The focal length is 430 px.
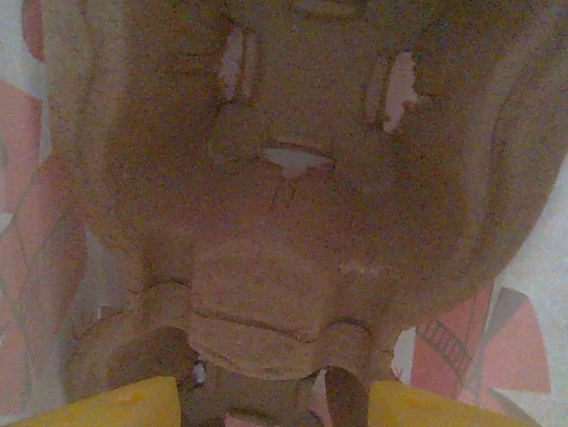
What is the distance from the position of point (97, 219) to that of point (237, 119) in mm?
45

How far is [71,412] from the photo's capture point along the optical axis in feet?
0.234

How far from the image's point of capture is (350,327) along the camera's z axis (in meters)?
0.092

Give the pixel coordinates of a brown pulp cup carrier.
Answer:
[283, 187]

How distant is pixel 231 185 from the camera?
0.106m

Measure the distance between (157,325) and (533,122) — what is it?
0.277 feet

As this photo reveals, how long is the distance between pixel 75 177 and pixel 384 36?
3.11 inches

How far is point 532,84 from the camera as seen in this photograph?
0.240 feet

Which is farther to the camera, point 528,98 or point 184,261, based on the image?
point 184,261

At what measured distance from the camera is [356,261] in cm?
9.3

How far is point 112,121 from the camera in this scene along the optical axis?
8.2 centimetres

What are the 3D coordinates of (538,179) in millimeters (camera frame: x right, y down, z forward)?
(45, -6, 77)

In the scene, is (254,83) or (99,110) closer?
(99,110)

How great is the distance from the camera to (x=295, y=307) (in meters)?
0.089

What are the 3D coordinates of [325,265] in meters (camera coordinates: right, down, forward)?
(0.009, 0.011, 0.090)

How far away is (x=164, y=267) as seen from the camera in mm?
97

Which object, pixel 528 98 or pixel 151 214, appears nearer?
pixel 528 98

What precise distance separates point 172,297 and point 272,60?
0.063m
